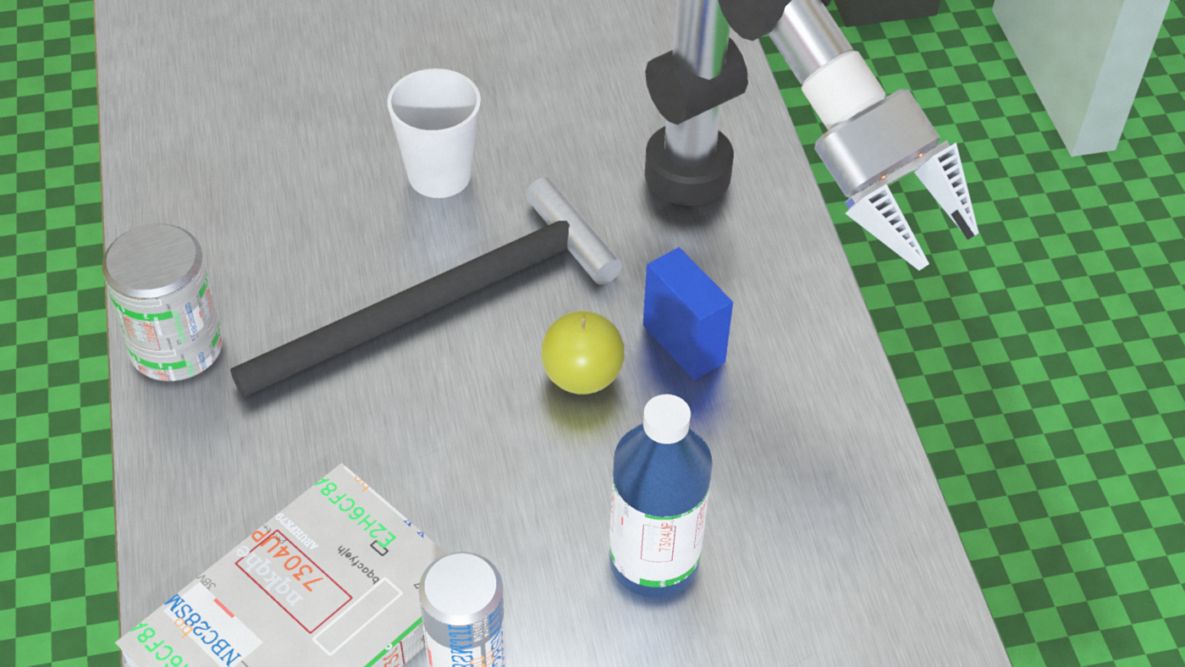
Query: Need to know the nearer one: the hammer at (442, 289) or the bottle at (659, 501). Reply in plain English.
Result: Closer: the bottle
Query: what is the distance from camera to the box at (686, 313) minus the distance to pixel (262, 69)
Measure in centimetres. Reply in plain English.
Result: Close to -26 centimeters.
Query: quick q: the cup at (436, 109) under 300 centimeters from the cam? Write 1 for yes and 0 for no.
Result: 1
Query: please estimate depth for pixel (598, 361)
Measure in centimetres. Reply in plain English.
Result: I'd estimate 128 centimeters.
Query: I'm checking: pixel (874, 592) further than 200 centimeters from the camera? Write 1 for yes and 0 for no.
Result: 0
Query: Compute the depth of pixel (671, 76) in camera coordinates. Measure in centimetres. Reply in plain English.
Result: Roughly 135 centimeters from the viewpoint.
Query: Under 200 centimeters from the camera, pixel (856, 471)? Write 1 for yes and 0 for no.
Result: 1
